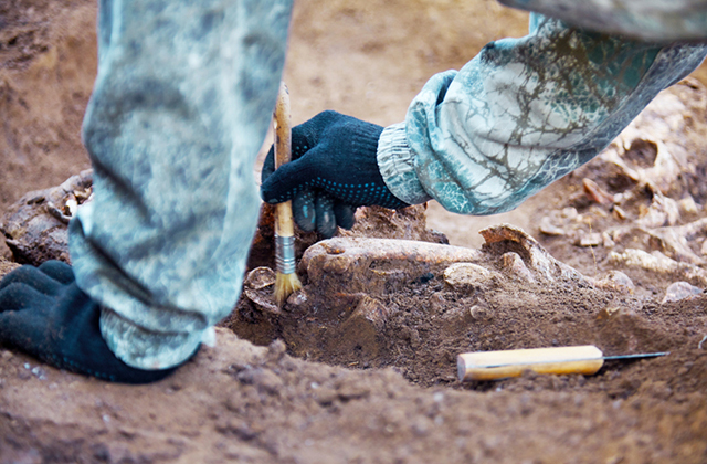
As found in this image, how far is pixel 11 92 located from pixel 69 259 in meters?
2.07

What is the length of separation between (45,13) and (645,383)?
457cm

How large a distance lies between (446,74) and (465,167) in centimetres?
39

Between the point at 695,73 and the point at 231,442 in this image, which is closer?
the point at 231,442

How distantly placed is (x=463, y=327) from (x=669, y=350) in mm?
608

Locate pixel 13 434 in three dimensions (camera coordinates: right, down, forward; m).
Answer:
(-0.72, 0.43, 1.08)

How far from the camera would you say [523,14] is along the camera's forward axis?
5555 millimetres

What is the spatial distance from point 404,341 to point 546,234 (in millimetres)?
2239

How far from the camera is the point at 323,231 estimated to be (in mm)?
1968

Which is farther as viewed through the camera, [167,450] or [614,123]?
[614,123]

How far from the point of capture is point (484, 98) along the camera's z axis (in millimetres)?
1529

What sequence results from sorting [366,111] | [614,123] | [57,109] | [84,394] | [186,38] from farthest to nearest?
1. [366,111]
2. [57,109]
3. [614,123]
4. [84,394]
5. [186,38]

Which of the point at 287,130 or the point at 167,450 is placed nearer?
the point at 167,450

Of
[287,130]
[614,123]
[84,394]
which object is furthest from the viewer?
[287,130]

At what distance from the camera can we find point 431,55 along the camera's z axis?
5758 millimetres

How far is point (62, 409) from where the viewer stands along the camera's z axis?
1.14 meters

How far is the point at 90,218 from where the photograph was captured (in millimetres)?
1086

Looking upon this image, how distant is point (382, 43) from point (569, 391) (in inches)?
211

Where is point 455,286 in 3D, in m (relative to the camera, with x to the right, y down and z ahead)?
(0.40, 0.21, 1.99)

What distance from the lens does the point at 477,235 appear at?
3686 millimetres

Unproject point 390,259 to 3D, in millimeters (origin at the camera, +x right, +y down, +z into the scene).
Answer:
(157, 115, 2145)

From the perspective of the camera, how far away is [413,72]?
18.5 feet

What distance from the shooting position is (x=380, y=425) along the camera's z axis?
1.04m
